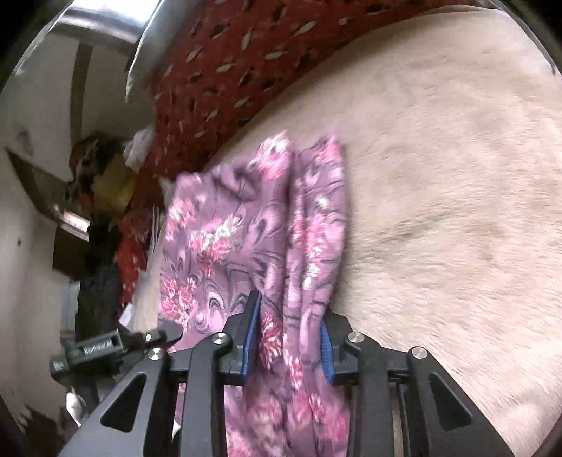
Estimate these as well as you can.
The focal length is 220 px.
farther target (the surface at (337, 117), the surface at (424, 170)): the surface at (337, 117)
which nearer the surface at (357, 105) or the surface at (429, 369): the surface at (429, 369)
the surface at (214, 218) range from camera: 6.5 inches
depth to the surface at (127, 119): 24.7 inches
